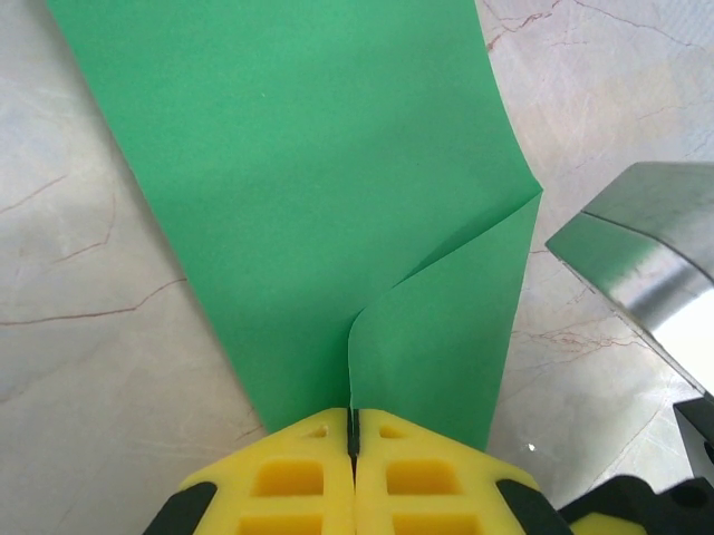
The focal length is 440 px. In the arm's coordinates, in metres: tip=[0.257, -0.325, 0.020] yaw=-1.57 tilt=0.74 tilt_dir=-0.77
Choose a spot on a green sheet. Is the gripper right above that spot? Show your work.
Green sheet: at (326, 161)
Spot straight below the gripper: (344, 429)
Offset right in the image ≈ -0.006 m
Offset up in the image ≈ 0.058 m
Image right, in the arm's axes = (cos(yaw), sin(yaw)) = (cos(-1.57), sin(-1.57)) = (0.001, -1.000)
Image up, in the arm's axes = (-sin(yaw), cos(yaw)) = (1.000, 0.001)
Move = offset right × image right + offset up × image up = -0.006 × (0.001, -1.000) + 0.058 × (1.000, 0.001) = (0.058, 0.006) m
Target = tip + move = (0.257, -0.325) + (0.058, 0.006) = (0.315, -0.319) m
Distance to move = √(0.058² + 0.006²) = 0.058 m
Lined up (within 0.02 m)? 0.058 ≥ 0.02, so no
